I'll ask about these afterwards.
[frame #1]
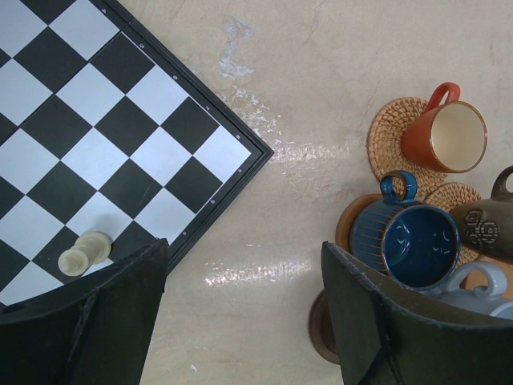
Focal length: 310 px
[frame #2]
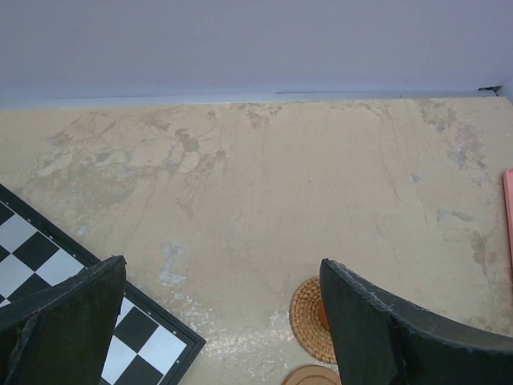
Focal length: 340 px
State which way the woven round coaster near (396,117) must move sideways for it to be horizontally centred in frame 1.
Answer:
left
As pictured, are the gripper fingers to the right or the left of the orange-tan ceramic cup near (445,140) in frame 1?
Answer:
left
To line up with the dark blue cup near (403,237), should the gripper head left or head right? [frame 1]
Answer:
right
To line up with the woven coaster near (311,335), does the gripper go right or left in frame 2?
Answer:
right
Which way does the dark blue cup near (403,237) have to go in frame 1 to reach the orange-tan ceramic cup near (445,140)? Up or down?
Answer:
up
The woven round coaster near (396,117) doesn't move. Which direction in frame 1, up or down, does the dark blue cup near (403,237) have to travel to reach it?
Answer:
up
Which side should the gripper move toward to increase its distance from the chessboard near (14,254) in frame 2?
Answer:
right
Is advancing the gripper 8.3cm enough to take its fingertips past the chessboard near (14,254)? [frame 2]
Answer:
no
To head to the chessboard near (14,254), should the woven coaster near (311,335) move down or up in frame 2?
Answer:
up
